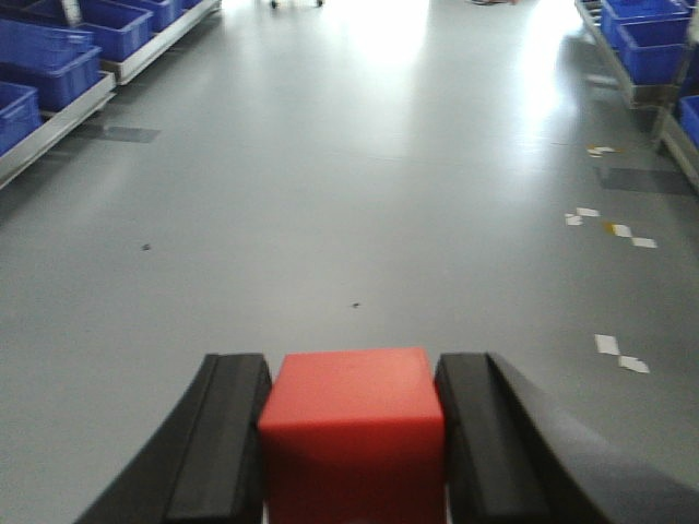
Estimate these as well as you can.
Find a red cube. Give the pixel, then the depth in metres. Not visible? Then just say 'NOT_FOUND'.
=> <355, 419>, 0.1 m
